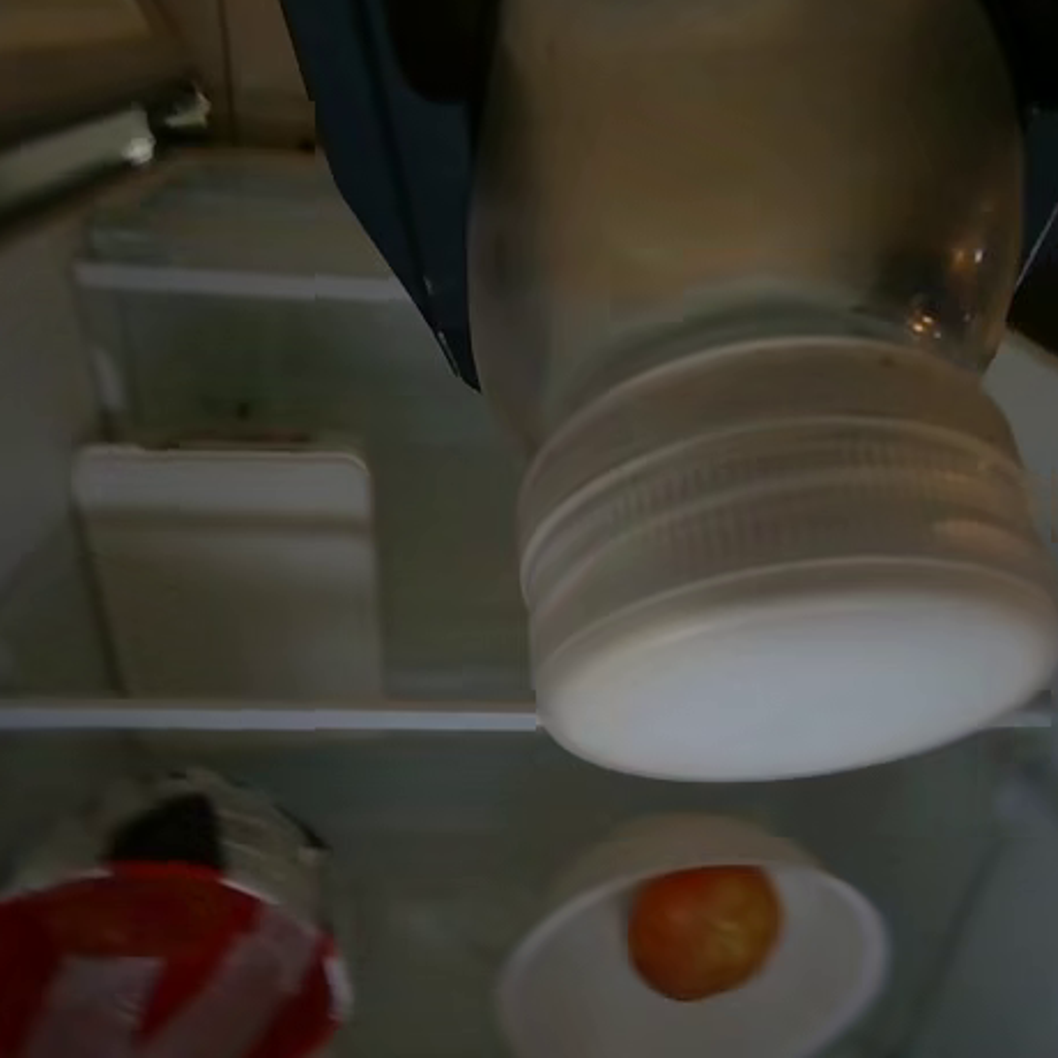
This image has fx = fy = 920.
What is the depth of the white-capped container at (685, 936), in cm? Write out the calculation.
Actual size ≈ 13.8 cm
Edge pixels: (527, 936), (884, 936)
Size in pixels = 884 − 527 = 357 px
Distance from the camera = focal length × actual size ÷ size in pixels = 920 × 13.8 ÷ 357 = 35.6 cm
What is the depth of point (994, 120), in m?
0.07
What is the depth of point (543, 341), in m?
0.07
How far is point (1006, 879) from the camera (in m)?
0.39
